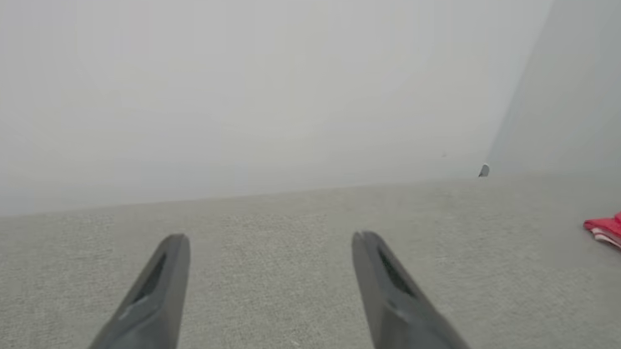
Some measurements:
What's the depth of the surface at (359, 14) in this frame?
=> About 20.7 inches.
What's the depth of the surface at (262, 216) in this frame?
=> About 13.6 inches.
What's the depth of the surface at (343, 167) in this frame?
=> About 25.2 inches.
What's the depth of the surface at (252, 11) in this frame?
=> About 18.3 inches.
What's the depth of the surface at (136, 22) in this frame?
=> About 16.6 inches.
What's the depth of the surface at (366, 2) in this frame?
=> About 20.5 inches.
